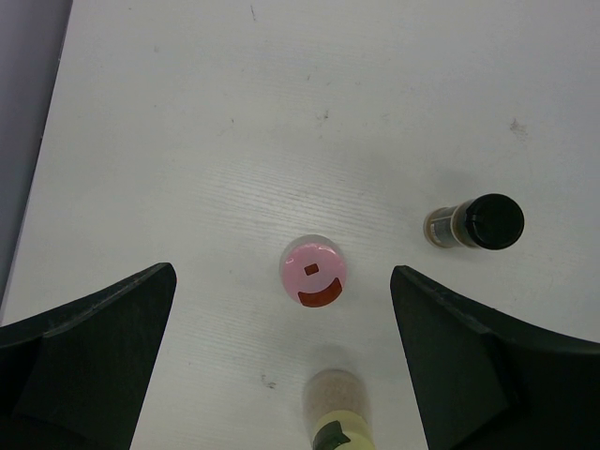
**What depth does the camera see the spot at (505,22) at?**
0.369 m

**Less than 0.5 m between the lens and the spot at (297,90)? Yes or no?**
yes

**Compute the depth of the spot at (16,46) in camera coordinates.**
0.370 m

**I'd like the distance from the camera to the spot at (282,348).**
0.363 m

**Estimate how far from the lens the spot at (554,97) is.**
0.364 m

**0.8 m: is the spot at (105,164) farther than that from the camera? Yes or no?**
no

